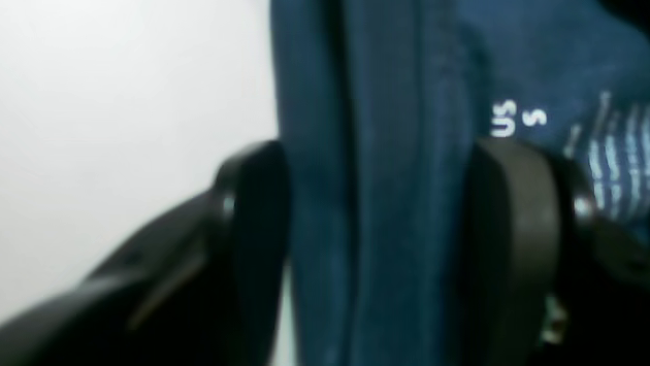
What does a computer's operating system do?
It manages the computer's hardware and lets other programs run on it.
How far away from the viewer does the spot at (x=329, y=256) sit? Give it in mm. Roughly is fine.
That's 110 millimeters.
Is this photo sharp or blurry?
It's blurry, with soft edges throughout.
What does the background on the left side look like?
A plain, pale surface
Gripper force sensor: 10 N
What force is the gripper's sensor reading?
10 N
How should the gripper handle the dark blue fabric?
Hold it gently but firmly, and move slowly so that it doesn't slip or snag.
